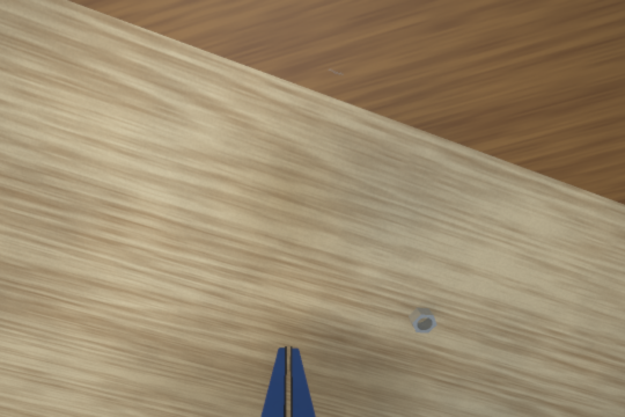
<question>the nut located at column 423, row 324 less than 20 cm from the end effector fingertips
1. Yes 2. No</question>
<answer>1</answer>
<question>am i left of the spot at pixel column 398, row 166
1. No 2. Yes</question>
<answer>2</answer>
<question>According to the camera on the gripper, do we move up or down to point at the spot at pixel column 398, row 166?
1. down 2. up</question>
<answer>2</answer>
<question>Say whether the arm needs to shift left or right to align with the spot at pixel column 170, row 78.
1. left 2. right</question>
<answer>1</answer>
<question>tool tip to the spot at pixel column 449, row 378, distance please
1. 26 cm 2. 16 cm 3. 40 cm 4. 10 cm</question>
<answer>4</answer>
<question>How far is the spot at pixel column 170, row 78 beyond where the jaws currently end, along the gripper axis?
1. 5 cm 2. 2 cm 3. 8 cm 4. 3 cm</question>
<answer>4</answer>
